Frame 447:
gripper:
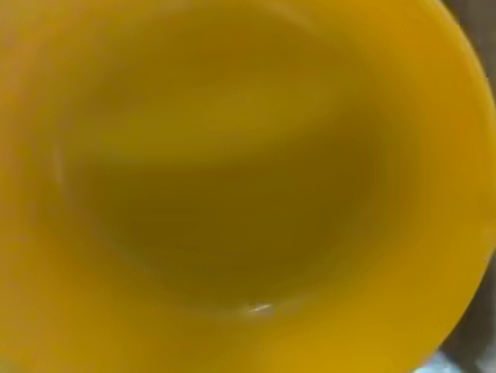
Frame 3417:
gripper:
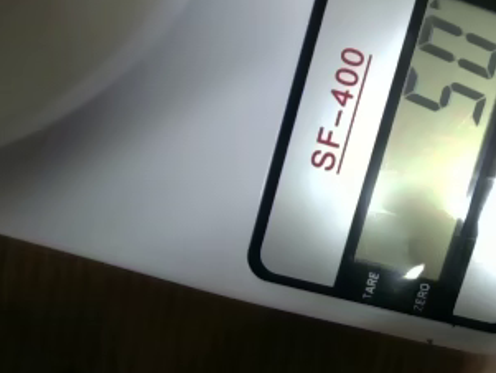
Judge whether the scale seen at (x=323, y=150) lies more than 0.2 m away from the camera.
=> nope
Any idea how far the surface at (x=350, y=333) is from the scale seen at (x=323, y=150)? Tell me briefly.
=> Close to 0.048 m.
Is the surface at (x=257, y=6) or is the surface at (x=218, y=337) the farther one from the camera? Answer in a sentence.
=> The more distant is the surface at (x=218, y=337).
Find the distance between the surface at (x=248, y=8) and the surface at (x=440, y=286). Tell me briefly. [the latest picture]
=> 0.063 m or so.
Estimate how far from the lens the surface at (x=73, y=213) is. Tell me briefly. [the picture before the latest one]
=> Estimated at 0.086 m.
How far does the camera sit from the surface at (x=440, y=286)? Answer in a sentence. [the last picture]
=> It's 0.100 m away.
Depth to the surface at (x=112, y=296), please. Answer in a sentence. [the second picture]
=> It's about 0.131 m away.
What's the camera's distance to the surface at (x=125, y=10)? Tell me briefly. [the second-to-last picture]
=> Close to 0.081 m.
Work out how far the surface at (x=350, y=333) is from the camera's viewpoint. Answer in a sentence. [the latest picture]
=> That's 0.122 m.
